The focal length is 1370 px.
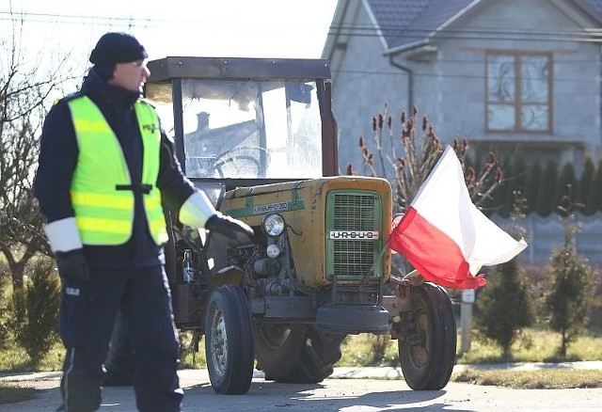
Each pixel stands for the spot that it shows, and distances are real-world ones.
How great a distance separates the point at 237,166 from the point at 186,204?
19.2ft

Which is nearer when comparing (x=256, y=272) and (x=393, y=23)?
(x=256, y=272)

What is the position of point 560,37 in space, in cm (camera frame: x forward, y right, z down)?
(3634, 687, -448)

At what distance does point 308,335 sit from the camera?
1234 centimetres

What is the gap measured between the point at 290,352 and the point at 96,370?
5.94 meters

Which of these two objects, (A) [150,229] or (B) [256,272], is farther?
(B) [256,272]

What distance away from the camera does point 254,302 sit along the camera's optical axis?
11094 millimetres

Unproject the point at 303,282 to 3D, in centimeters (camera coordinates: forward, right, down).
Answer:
(1105, 2, 62)

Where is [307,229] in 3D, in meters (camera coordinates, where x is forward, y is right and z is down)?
(10.95, 0.05, 0.19)

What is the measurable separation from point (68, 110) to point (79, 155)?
0.22 meters

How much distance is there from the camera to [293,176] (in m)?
12.6

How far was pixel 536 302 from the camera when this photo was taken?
688 inches

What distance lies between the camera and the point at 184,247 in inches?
480

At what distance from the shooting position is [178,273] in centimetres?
1215

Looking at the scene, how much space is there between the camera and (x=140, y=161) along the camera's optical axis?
6293 mm

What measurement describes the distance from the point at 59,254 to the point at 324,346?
6.65m

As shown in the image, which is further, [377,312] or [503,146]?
[503,146]

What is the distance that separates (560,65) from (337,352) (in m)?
25.5

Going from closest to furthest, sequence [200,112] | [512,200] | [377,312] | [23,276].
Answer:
[377,312] < [200,112] < [23,276] < [512,200]

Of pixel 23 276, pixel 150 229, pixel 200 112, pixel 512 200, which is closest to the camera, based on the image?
pixel 150 229

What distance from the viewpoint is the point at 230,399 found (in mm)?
10320

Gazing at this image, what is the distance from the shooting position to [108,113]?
6262 millimetres

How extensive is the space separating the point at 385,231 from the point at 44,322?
5.95 metres
